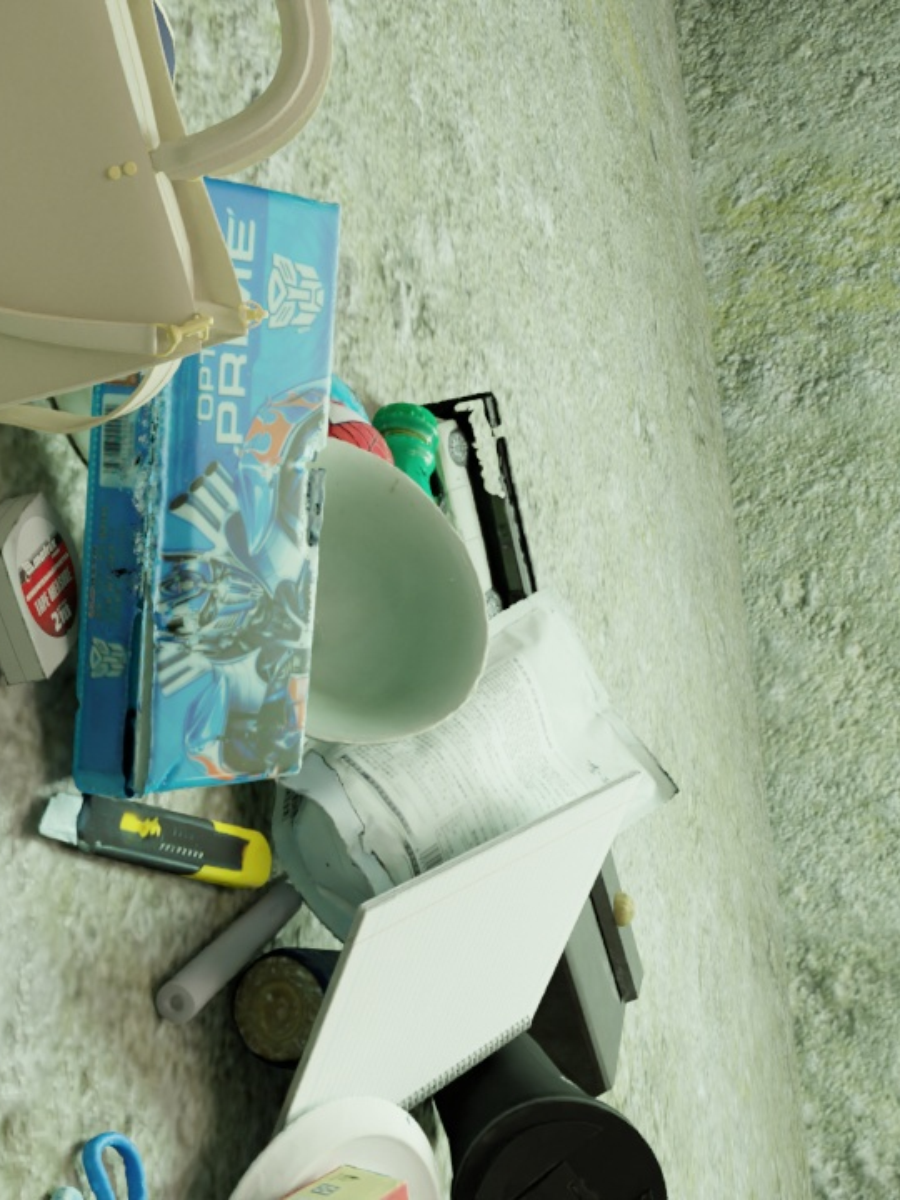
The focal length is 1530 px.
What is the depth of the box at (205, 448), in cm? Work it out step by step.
Edges: (224, 182), (185, 789)
Real span ≈ 24.5 cm
Span in pixels = √((224 − 185)² + (789 − 182)²) = 608 px
Depth = focal length × real span / span in pixels = 1530 × 24.5 / 608 = 61.7 cm
